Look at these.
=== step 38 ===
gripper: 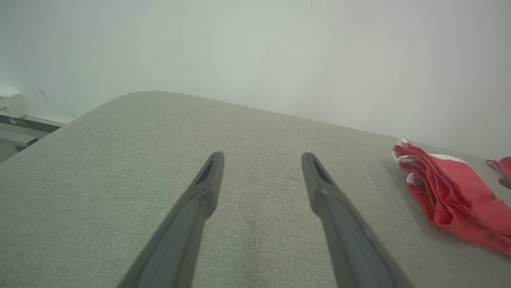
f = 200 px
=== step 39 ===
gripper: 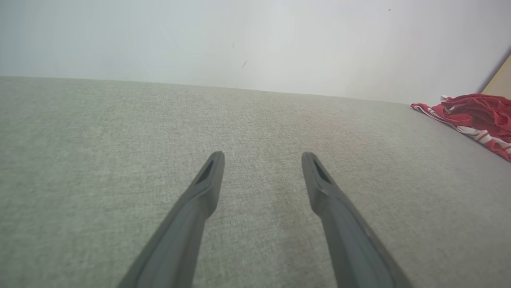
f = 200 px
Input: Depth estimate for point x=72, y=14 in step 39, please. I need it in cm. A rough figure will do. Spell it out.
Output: thirty-one centimetres
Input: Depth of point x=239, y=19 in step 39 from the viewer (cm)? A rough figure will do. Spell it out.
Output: forty centimetres
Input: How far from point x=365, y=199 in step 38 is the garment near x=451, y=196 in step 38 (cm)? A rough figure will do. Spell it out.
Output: nine centimetres
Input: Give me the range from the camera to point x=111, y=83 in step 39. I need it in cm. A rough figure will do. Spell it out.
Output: twenty-one centimetres
